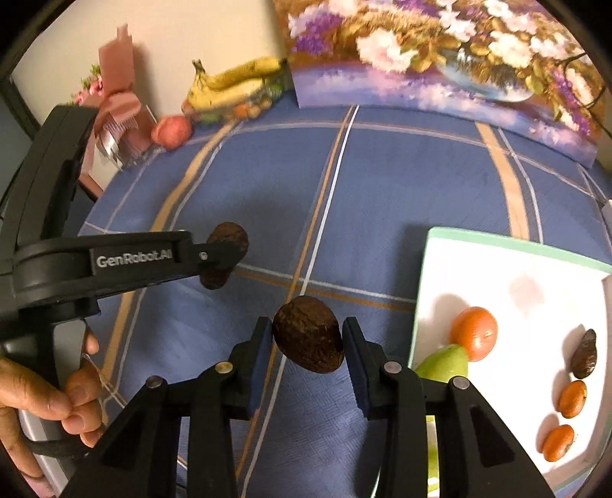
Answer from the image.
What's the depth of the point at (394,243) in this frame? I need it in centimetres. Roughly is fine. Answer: 19
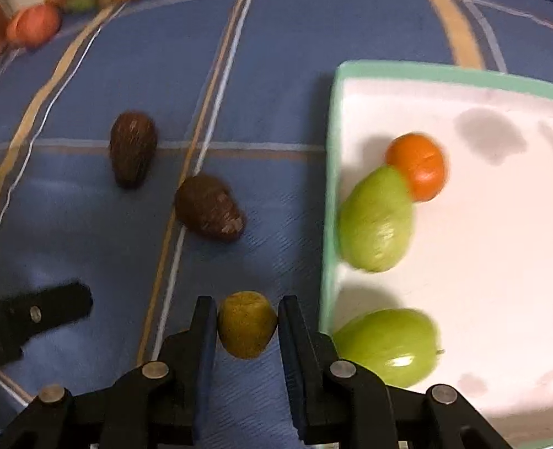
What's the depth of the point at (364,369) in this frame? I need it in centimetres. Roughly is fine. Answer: 8
